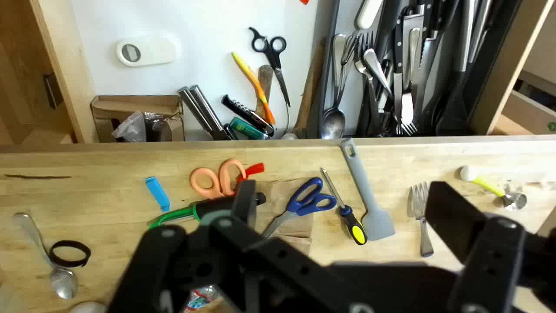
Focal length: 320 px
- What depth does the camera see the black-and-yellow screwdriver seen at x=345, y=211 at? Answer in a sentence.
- From where the picture was taken, the black-and-yellow screwdriver seen at x=345, y=211 is about 0.562 metres away.
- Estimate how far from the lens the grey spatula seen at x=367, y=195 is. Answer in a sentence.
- In this image, the depth of the grey spatula seen at x=367, y=195 is roughly 0.550 metres.
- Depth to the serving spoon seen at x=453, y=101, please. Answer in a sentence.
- Seen from the camera, the serving spoon seen at x=453, y=101 lies at a depth of 0.665 metres.
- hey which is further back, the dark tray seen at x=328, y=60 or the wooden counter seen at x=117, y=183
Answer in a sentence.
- Seen from the camera, of the dark tray seen at x=328, y=60 and the wooden counter seen at x=117, y=183 the further one is the dark tray.
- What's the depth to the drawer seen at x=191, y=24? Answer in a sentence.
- Relative to the camera, the drawer seen at x=191, y=24 sits at a depth of 0.543 metres.
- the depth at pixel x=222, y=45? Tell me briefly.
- The z-distance from the camera to pixel x=222, y=45 is 0.570 metres.
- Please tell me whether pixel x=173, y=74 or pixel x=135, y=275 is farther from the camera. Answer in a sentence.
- Of the two, pixel x=173, y=74 and pixel x=135, y=275, the farther is pixel x=173, y=74.
